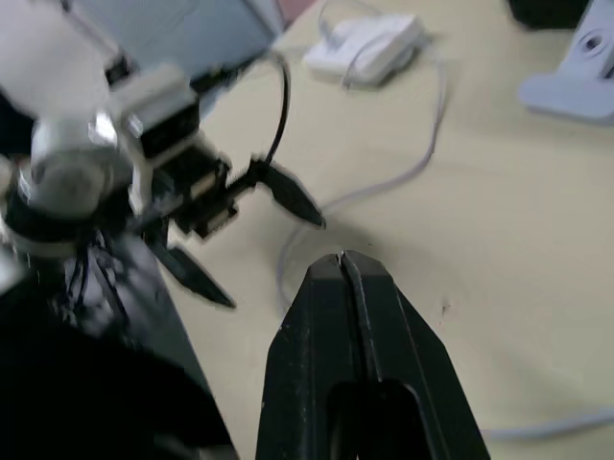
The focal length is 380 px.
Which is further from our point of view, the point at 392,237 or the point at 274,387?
the point at 392,237

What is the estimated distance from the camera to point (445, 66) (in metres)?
0.37

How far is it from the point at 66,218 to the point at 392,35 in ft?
1.20

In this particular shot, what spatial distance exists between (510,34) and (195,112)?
30.1cm

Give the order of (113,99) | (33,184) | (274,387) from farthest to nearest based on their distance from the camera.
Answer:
(33,184)
(113,99)
(274,387)

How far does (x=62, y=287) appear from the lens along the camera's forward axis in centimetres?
35.5

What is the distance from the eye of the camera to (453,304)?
0.743 feet

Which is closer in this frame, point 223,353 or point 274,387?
point 274,387

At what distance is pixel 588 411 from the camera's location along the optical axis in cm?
16.5

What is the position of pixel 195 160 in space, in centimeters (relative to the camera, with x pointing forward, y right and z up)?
(25.2, -7.2, 4.6)

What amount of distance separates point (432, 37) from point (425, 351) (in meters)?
0.44

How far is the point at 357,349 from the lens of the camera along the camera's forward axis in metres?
0.06

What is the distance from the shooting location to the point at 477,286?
0.737ft

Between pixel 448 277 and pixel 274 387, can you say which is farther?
pixel 448 277

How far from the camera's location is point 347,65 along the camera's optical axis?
431mm

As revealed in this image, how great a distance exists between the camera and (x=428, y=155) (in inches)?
12.21

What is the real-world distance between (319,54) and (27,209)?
0.38 metres

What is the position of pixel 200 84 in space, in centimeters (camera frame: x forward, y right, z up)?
(22.1, -6.0, 8.5)

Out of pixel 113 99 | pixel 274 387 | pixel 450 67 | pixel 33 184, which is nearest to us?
pixel 274 387

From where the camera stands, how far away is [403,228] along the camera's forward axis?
0.927 ft

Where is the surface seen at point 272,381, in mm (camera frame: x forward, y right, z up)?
(61, -5, -25)

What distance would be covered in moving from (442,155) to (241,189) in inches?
6.40
